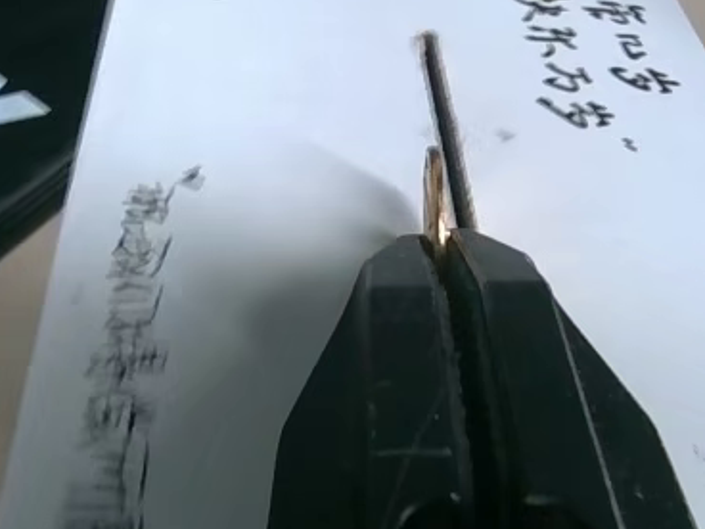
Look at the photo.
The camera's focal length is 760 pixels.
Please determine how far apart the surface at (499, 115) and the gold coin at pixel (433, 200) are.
About 3.2 centimeters

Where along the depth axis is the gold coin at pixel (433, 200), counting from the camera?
About 11.5 centimeters

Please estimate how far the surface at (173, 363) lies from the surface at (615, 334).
About 6.3 centimeters

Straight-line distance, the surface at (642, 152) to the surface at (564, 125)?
About 1.5 centimeters

